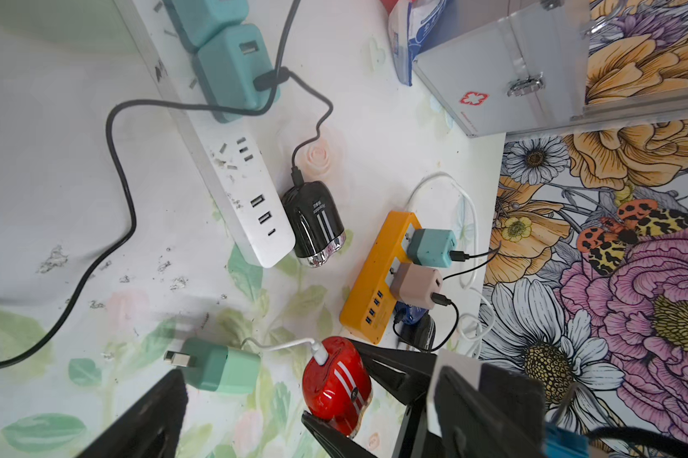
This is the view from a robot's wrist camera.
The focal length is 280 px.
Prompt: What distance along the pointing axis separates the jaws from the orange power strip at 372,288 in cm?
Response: Approx. 20 cm.

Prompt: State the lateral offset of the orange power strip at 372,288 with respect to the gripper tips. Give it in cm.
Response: Right by 7 cm.

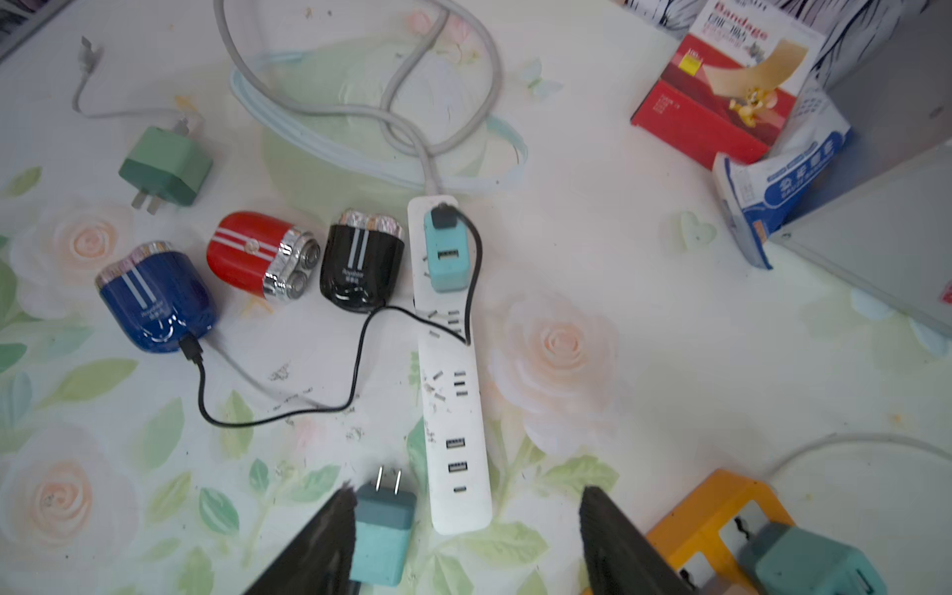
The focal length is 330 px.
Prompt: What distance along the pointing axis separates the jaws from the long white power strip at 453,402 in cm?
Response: Approx. 12 cm.

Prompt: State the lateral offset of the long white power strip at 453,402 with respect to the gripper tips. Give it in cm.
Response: Left by 1 cm.

